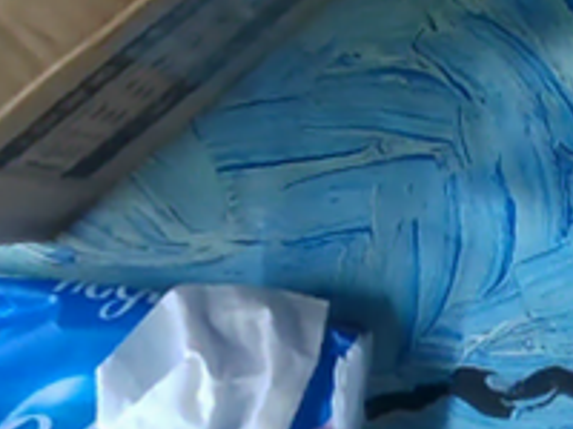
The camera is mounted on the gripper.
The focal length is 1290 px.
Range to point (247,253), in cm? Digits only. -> 43.6
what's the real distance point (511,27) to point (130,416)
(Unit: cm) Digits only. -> 17.1
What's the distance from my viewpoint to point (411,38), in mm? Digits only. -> 429
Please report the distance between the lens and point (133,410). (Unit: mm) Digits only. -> 391
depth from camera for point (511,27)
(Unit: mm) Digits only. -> 424
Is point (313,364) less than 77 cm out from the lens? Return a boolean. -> True
